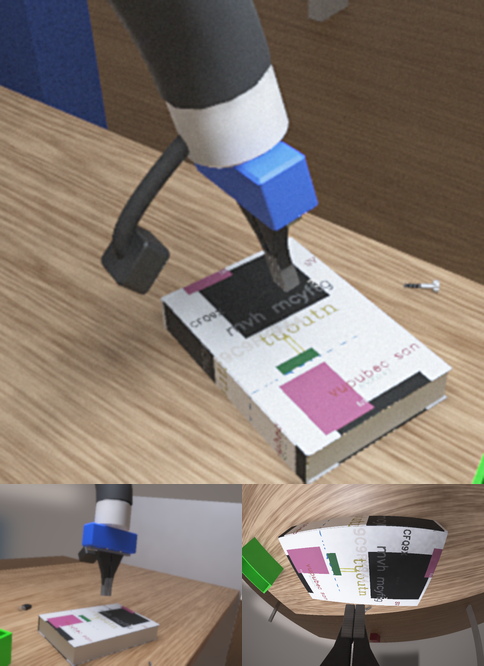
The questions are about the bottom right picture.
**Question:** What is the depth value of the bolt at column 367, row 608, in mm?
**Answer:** I'd say 266 millimetres.

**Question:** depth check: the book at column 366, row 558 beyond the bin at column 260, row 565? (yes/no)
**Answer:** no

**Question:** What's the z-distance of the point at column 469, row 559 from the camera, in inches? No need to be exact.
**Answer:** Close to 5 inches.

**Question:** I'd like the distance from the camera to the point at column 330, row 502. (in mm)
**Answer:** Estimated at 116 millimetres.

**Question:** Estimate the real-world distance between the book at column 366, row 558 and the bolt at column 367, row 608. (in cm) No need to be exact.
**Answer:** approx 17 centimetres

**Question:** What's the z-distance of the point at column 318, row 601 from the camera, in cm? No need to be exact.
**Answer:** Roughly 29 centimetres from the viewpoint.

